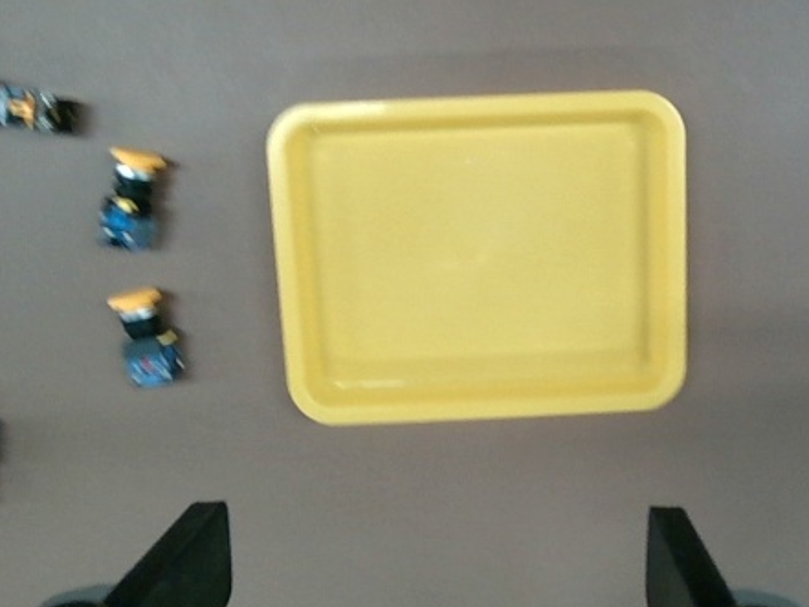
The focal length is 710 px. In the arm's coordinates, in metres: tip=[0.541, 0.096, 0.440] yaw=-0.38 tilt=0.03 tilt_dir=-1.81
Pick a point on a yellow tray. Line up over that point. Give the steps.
Yellow tray: pixel (479, 252)
Where the gripper would land: (474, 259)
Error right in the image ≈ 0.004 m
Error up in the image ≈ 0.006 m
Image right, in the arm's axes = (cos(yaw), sin(yaw)) = (cos(-0.38), sin(-0.38)) = (0.929, -0.371)
Image up, in the arm's axes = (-sin(yaw), cos(yaw)) = (0.371, 0.929)
Move = error right × image right + error up × image up = 0.004 × (0.929, -0.371) + 0.006 × (0.371, 0.929) = (0.006, 0.004) m
Goal = tip + move = (0.541, 0.096) + (0.006, 0.004) = (0.547, 0.100) m
Distance to move = √(0.006² + 0.004²) = 0.007 m
Already lined up (within 0.02 m)? 0.007 < 0.02, so yes
